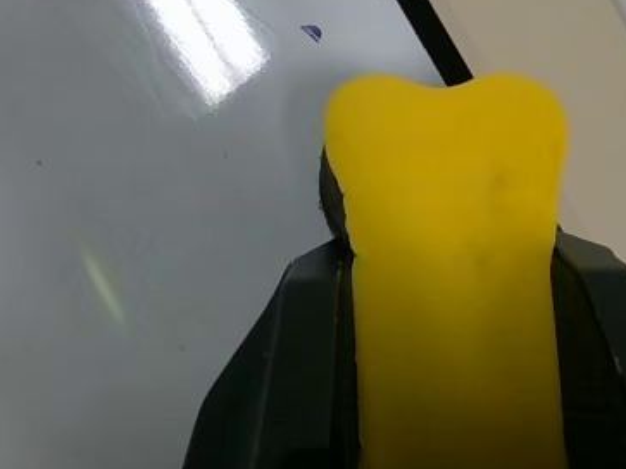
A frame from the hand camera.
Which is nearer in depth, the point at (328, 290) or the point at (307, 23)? the point at (328, 290)
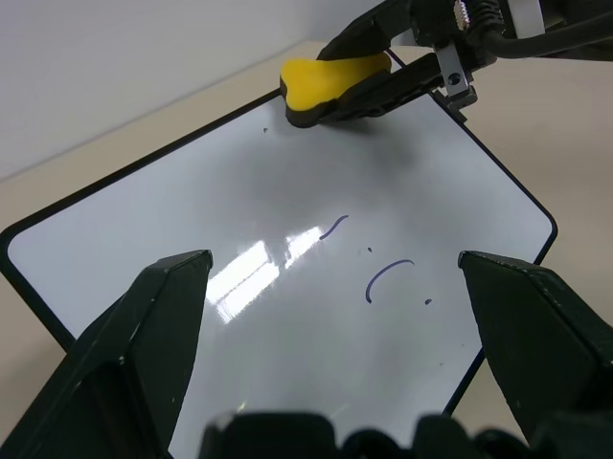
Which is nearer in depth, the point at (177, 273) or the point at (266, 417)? the point at (266, 417)
